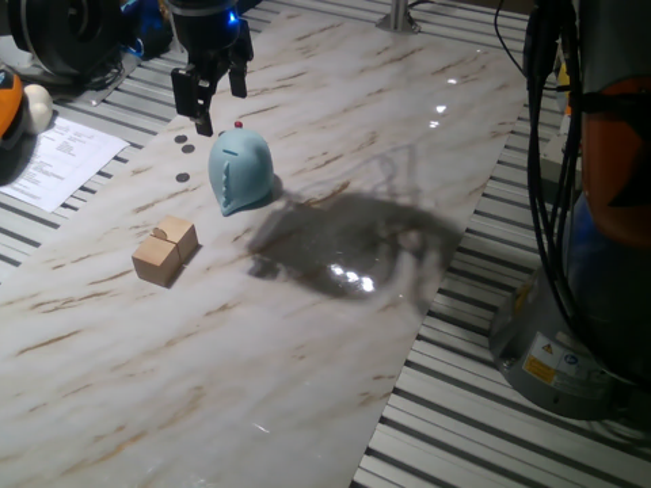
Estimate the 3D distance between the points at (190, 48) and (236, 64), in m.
0.08
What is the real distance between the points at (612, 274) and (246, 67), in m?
0.51
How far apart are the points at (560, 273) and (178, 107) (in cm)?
48.1
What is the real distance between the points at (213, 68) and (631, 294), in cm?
53.2
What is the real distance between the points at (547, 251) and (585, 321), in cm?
8.8
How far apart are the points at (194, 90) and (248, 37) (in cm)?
12.8
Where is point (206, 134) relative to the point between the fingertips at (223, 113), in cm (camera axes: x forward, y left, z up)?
-3.2, 1.7, -3.5
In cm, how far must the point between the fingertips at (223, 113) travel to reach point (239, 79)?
5.1
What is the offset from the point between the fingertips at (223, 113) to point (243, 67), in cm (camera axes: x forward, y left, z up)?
-1.4, -2.9, 5.8
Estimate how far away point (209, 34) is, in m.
0.71
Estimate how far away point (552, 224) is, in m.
0.72
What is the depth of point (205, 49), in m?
0.72
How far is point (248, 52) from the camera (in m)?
0.82
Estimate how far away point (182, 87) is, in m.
0.73
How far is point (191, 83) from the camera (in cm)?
72.8
